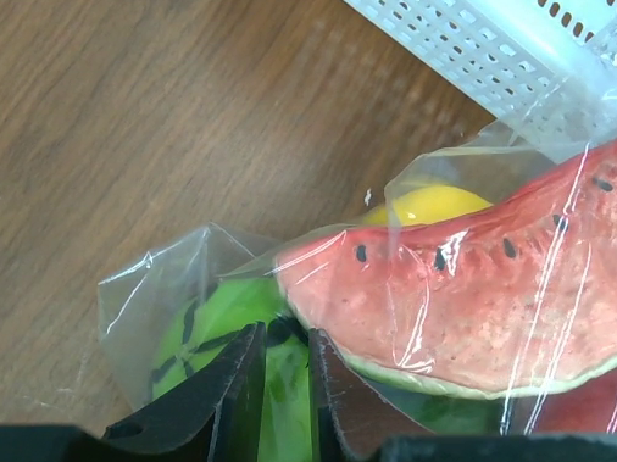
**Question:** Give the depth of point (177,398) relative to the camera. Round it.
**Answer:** 8 cm

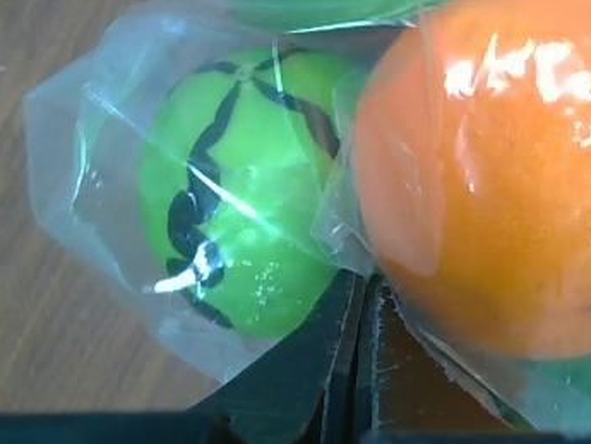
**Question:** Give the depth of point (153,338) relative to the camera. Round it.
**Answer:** 27 cm

